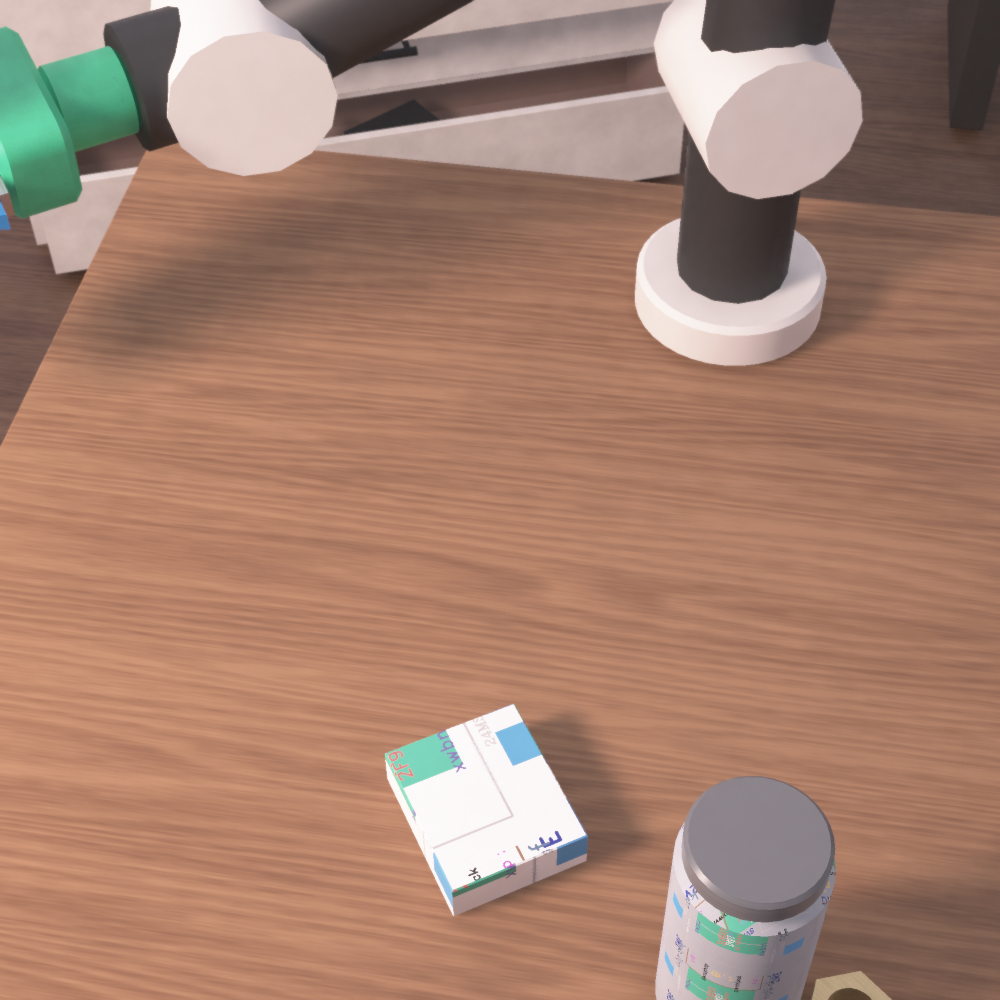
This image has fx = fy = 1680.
Determine whether the box located at column 485, row 809 is positioned at a distance of less than 2000 millimetres from the camera. Answer yes or no. Yes
Determine whether the point at column 341, row 78 is positioned at a distance of less than 2600 millimetres from the camera. Answer yes or no. Yes
Determine whether the jar located at column 746, row 894 is positioned at a distance of less than 1000 millimetres from the camera. Answer yes or no. Yes
Determine whether the point at column 598, row 150 is positioned at a distance of less than 1400 millimetres from the camera. Answer yes or no. No
Determine whether the point at column 575, row 856 is positioned at a distance of less than 1500 millimetres from the camera. Answer yes or no. Yes
